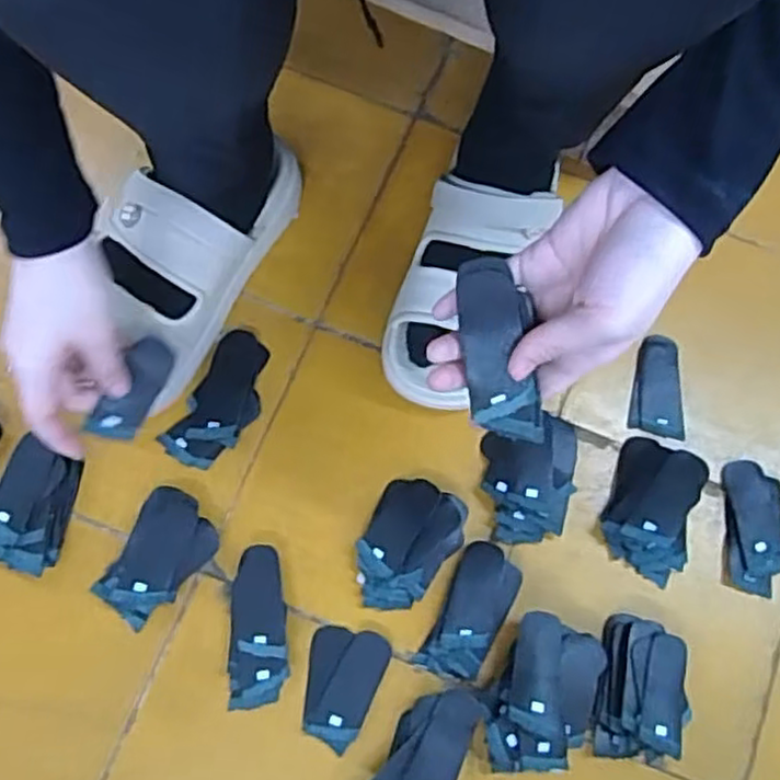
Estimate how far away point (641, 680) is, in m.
0.511
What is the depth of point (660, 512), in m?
0.544
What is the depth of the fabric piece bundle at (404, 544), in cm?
55.1
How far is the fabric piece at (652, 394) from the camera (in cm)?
59.8
